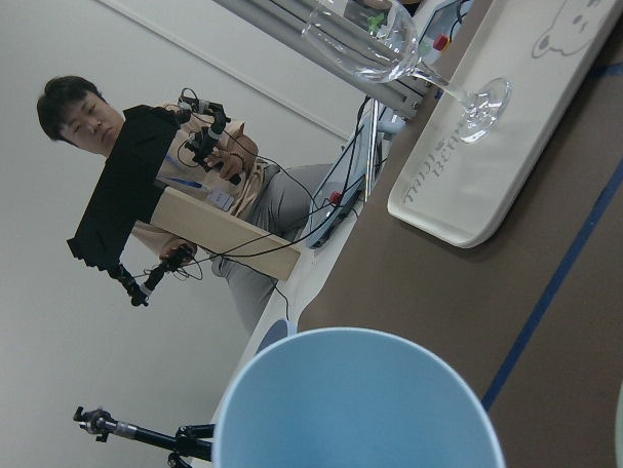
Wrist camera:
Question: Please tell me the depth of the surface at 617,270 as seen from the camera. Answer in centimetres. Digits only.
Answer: 26.7

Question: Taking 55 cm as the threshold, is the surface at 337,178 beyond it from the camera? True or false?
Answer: True.

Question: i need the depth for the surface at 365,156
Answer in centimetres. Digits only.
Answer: 105.1

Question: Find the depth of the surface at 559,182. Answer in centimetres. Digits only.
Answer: 34.1

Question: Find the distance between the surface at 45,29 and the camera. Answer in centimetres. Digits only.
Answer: 223.1

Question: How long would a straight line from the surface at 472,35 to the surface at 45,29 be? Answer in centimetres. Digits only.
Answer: 229.3

